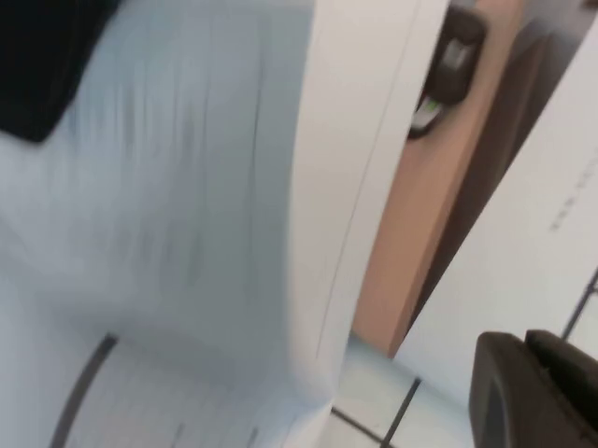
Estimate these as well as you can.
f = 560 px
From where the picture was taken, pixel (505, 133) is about 0.265 m away.
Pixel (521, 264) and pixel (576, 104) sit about 0.077 m from each other.
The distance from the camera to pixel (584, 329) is 0.241 m.
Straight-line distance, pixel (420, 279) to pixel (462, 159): 0.063 m.
